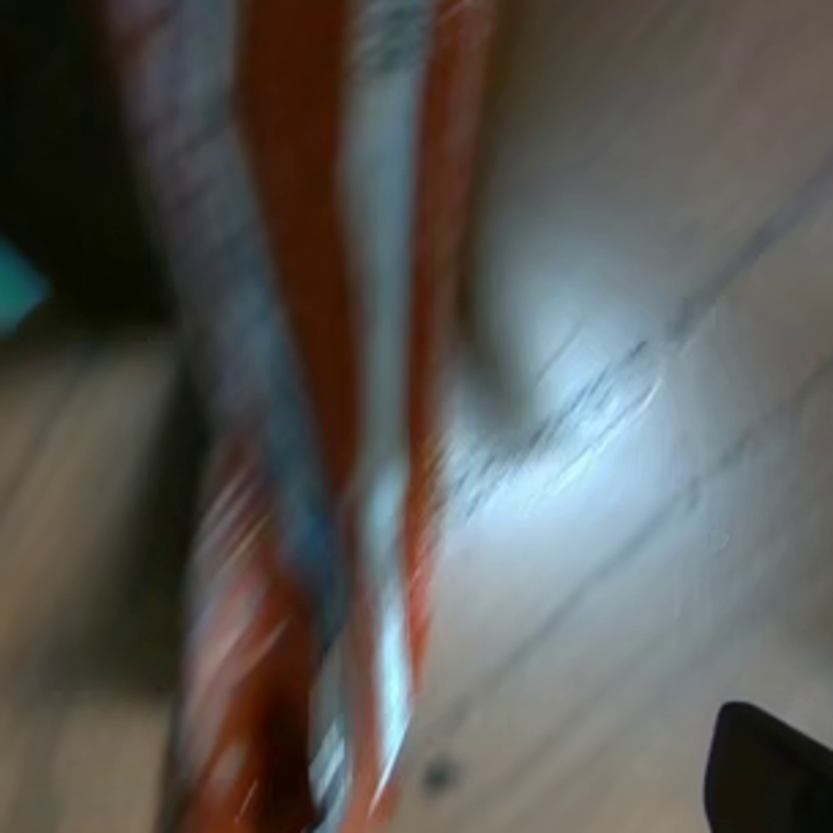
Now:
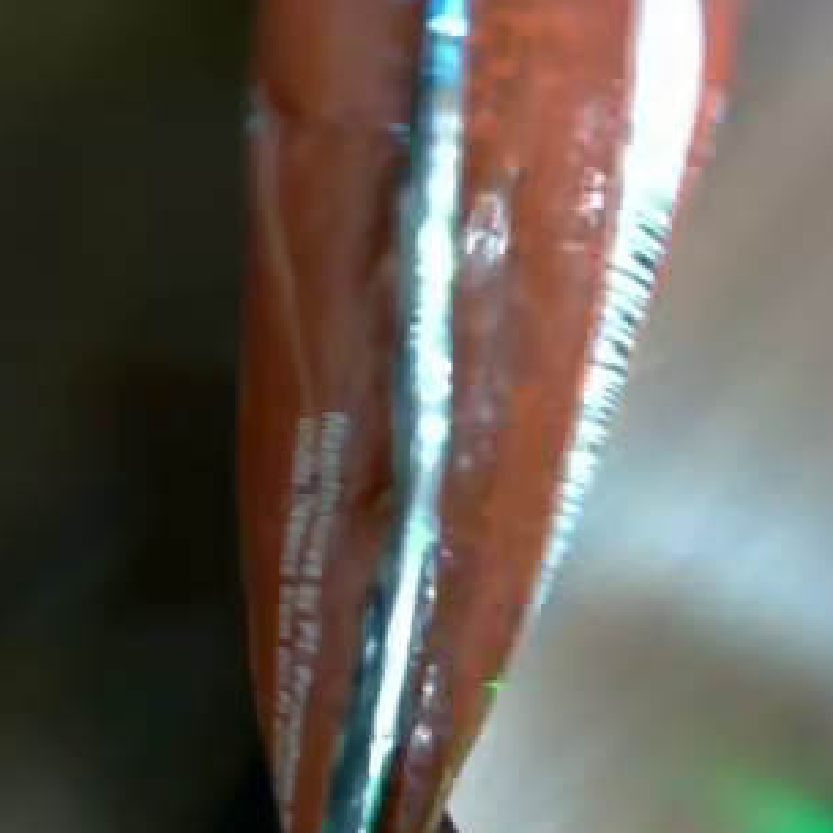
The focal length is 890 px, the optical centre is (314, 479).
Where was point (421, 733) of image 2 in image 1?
moved
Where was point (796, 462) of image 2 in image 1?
out of view
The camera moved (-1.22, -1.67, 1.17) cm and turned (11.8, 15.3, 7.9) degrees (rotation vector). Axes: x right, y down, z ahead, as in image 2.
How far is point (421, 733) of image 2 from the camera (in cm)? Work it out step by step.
Same point in image 1: it moved, so can't triangulate
Depth: about 6.0 cm
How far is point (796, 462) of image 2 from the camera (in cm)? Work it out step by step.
Same point in image 1: out of view, so can't triangulate
Depth: about 12.3 cm
